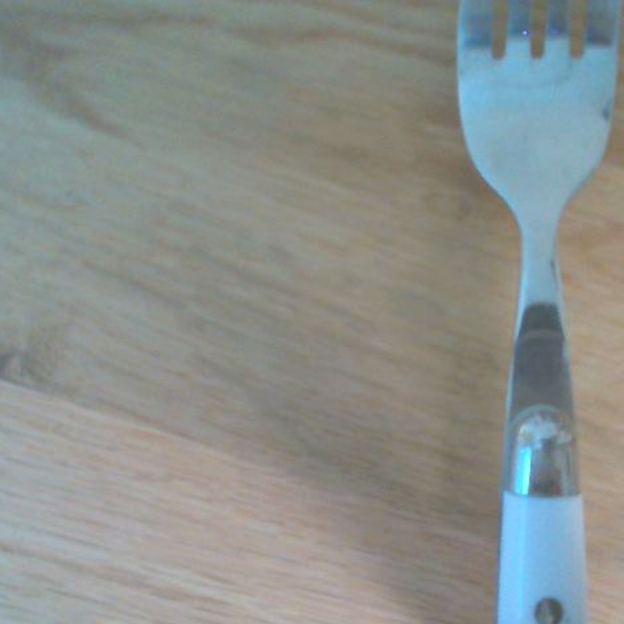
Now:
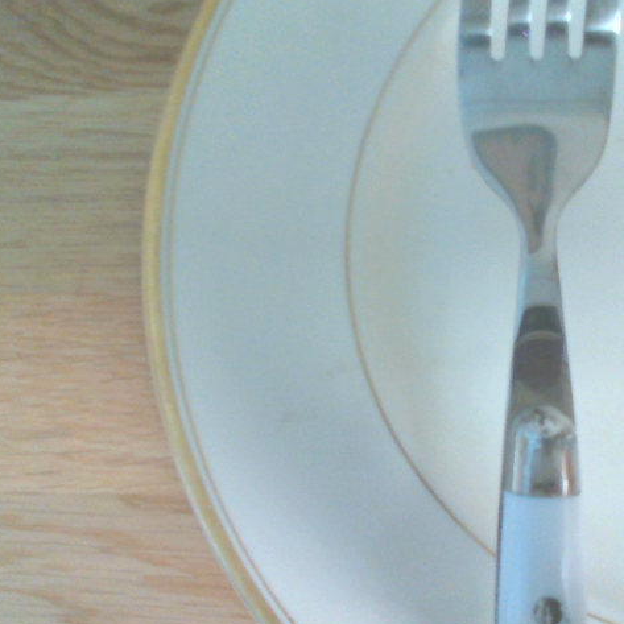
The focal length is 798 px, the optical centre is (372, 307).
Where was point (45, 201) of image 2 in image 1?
out of view
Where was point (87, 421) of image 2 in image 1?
out of view
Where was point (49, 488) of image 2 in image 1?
out of view
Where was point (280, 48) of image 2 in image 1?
out of view
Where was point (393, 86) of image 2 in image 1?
out of view
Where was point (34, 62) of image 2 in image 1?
out of view
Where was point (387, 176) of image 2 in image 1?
out of view
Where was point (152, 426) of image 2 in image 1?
out of view
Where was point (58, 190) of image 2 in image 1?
out of view
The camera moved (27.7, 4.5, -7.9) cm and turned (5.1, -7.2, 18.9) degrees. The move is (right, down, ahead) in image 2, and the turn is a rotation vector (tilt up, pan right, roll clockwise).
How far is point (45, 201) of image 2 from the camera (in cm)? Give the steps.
In image 1: out of view, so can't triangulate
Depth ≈ 20.6 cm
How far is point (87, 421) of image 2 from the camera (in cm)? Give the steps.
In image 1: out of view, so can't triangulate
Depth ≈ 20.3 cm
